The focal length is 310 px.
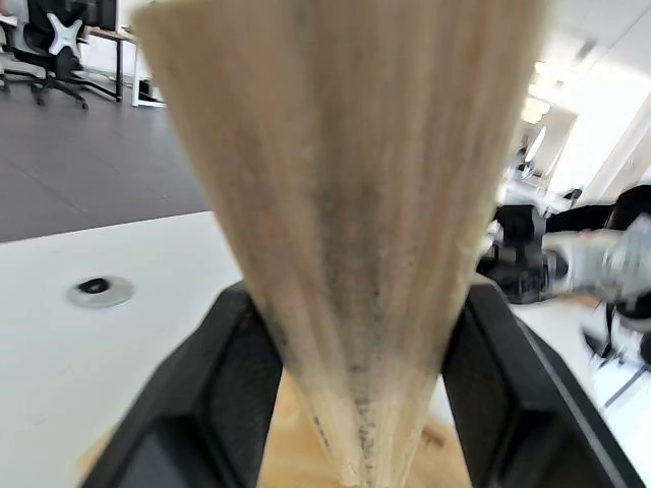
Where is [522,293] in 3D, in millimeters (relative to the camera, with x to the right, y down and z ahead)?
(187, 35, 318)

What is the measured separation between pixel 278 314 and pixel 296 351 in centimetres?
1.2

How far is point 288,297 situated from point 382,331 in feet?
0.068

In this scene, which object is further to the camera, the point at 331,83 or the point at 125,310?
the point at 125,310

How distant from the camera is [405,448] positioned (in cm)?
9.0

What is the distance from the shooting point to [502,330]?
0.061 meters

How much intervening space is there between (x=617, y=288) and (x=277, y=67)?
1.479 feet

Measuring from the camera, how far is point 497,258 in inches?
12.60

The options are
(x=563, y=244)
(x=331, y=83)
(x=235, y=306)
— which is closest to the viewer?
(x=331, y=83)

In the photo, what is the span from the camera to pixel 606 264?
338 millimetres

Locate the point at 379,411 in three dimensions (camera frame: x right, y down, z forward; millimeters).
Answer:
(10, 38, 78)

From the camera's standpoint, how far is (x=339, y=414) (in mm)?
80

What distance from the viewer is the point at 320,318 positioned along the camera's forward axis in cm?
6.3

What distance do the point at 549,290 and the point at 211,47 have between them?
14.83 inches

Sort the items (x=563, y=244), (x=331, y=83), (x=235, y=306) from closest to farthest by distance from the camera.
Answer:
(x=331, y=83)
(x=235, y=306)
(x=563, y=244)

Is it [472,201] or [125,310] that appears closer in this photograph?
[472,201]

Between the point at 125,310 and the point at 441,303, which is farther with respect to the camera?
the point at 125,310

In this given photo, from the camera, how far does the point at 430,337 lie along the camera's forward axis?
0.067 m

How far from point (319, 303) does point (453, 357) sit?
1.42 inches

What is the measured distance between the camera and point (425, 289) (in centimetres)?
6.0

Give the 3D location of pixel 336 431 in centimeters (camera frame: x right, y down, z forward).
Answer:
(-0.1, 4.7, 8.4)

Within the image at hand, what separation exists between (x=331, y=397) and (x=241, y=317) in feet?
0.105

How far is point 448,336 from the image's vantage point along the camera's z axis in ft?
0.228
